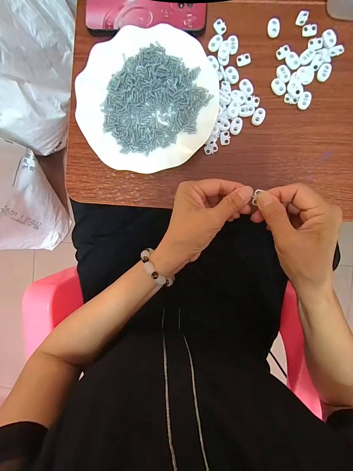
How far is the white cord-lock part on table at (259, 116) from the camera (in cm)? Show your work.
Edges: (262, 108), (254, 125)
Actual size ≈ 2.6 cm
Size in the image = √((262 − 254)² + (125 − 108)²) = 19 px
Focal length ≈ 230 px
Distance = focal length × actual size / size in the image = 230 × 2.6 / 19 = 31.5 cm
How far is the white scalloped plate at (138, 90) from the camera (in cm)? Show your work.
Edges: (146, 28), (146, 174)
Actual size ≈ 19.6 cm
Size in the image = 174 − 28 = 146 px
Distance = focal length × actual size / size in the image = 230 × 19.6 / 146 = 30.9 cm
